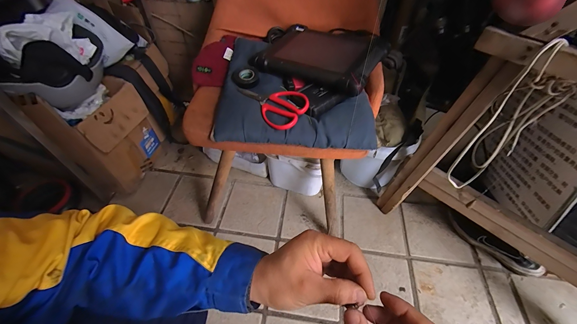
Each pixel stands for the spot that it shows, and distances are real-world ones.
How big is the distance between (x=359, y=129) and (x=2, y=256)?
539 mm

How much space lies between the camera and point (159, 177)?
100.8 cm

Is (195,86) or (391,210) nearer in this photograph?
(195,86)

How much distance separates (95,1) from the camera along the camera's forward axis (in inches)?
34.39

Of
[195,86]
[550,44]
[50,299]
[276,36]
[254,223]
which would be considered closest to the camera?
[50,299]

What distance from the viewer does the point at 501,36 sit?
1.523 feet

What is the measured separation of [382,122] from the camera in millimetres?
750

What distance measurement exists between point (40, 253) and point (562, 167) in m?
0.987

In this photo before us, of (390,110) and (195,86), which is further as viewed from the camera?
(390,110)

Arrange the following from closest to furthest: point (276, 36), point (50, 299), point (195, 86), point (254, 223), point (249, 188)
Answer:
point (50, 299), point (195, 86), point (276, 36), point (254, 223), point (249, 188)

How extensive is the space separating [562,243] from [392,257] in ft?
1.304

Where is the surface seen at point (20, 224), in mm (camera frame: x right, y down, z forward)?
(-275, 65, 257)

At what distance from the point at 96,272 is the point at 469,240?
0.980 meters

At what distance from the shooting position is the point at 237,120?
1.806 feet

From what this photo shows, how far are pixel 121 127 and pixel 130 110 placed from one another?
64mm

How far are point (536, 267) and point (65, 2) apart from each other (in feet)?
4.976

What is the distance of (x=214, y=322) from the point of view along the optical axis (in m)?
0.665

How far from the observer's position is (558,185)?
617mm

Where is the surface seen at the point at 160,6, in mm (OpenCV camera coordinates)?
(-484, -590, 948)

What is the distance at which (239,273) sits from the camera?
28.4 cm

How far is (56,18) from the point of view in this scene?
62.5 cm

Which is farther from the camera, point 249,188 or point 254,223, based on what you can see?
point 249,188

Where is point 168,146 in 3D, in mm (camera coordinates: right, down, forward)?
(-511, -68, 1069)
